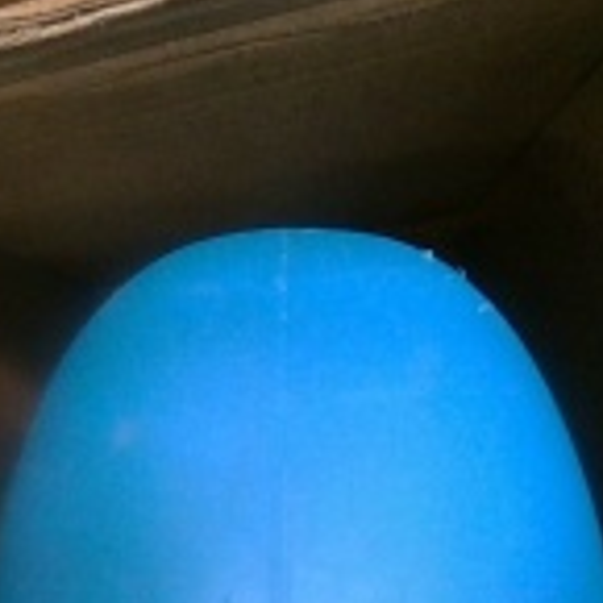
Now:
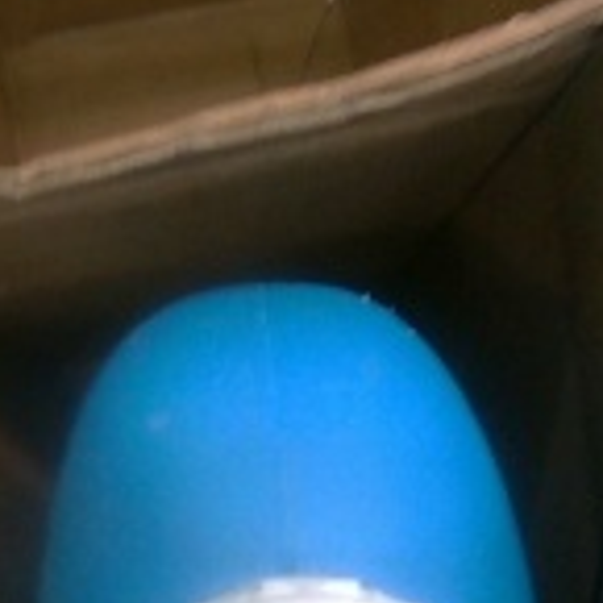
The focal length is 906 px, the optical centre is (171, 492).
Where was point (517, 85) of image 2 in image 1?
out of view
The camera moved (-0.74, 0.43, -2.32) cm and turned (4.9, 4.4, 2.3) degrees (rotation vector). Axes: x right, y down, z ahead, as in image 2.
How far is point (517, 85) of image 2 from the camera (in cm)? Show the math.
In image 1: out of view, so can't triangulate
Estimated depth ≈ 9.8 cm
